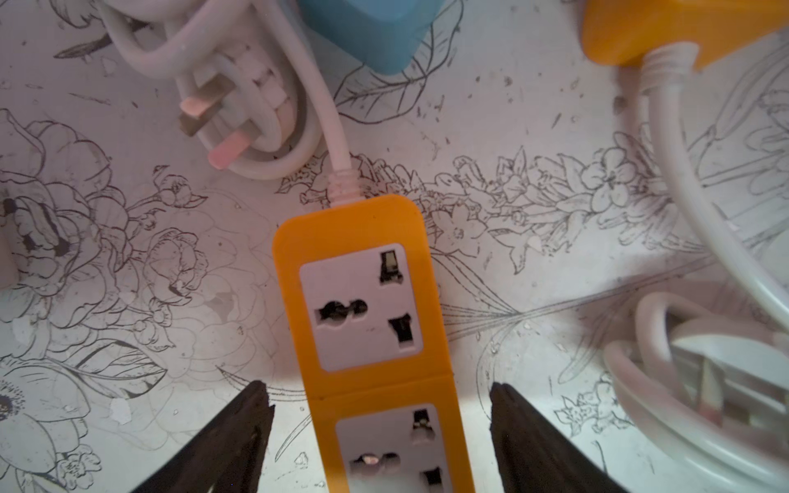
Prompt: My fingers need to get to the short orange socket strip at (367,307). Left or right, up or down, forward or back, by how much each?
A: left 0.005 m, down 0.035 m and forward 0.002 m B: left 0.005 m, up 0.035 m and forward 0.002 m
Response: B

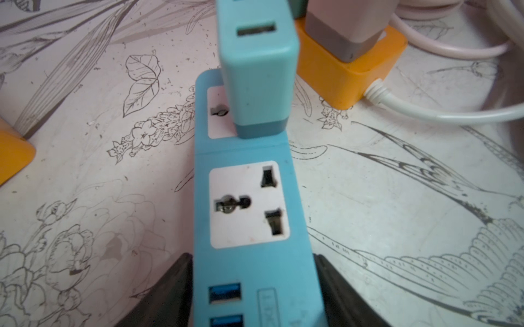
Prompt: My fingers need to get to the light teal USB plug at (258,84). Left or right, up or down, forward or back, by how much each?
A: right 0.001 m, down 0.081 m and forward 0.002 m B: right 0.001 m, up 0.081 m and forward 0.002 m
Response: B

